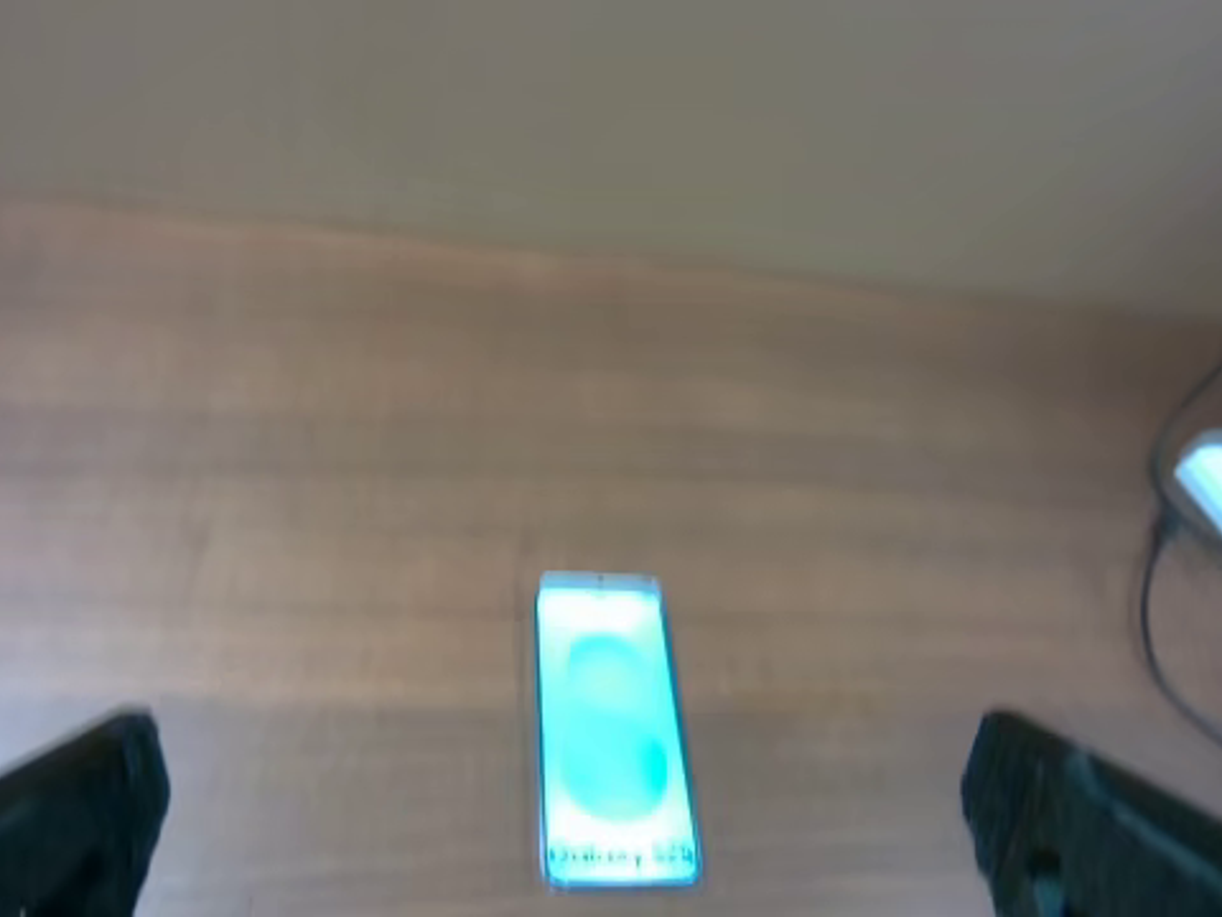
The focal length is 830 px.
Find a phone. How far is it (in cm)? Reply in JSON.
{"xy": [617, 801], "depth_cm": 37.2}
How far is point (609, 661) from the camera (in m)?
0.416
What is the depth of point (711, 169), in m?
0.616
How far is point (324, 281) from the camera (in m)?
0.578
